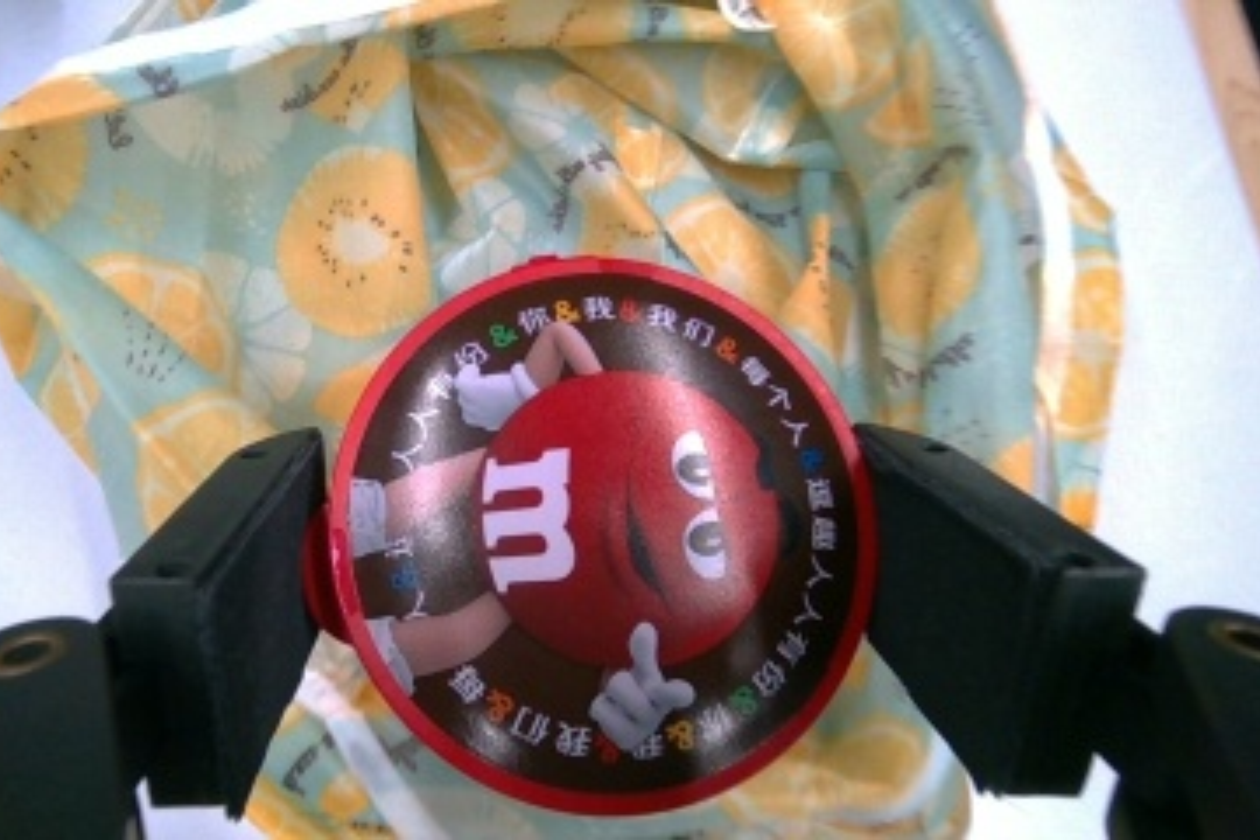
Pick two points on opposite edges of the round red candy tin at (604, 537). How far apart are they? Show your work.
Real span ≈ 6.1 cm
Edges: (334, 537), (869, 537)
Apparent span = 869 - 334 = 535 px
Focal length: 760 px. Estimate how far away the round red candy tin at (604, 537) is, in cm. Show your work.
Distance from the camera = focal length · real span / apparent span = 760 · 6.1 / 535 = 8.7 cm
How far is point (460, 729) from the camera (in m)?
0.08
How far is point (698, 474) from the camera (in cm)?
8.7
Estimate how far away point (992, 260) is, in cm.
18.5
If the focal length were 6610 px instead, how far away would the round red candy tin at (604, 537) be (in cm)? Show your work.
Distance from the camera = focal length · real span / apparent span = 6610 · 6.1 / 535 = 75.4 cm
